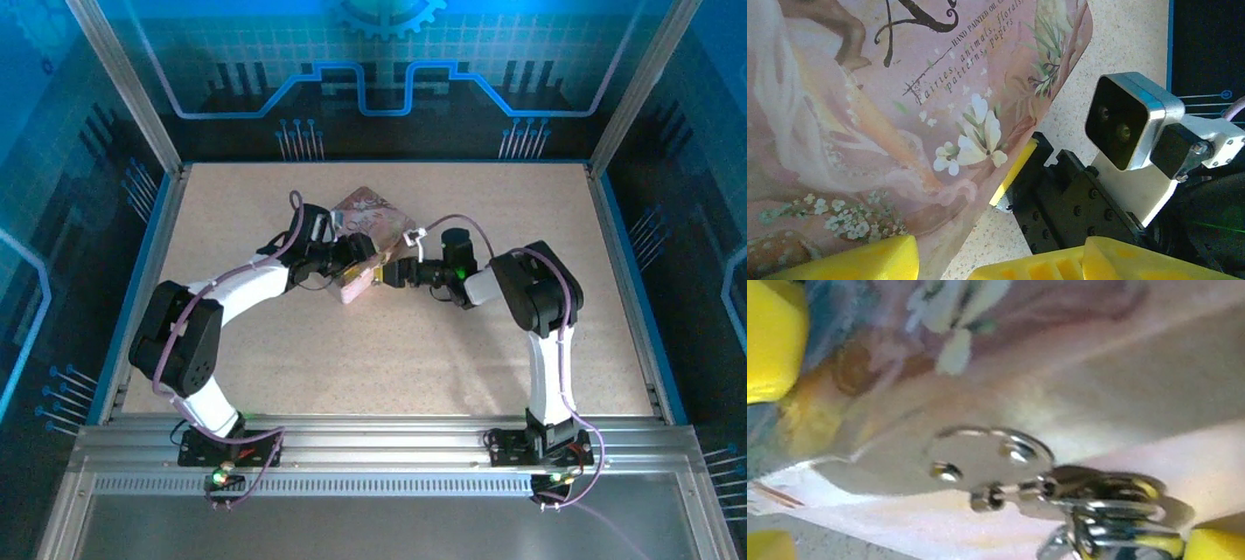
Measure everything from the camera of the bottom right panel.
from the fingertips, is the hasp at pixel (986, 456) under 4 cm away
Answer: yes
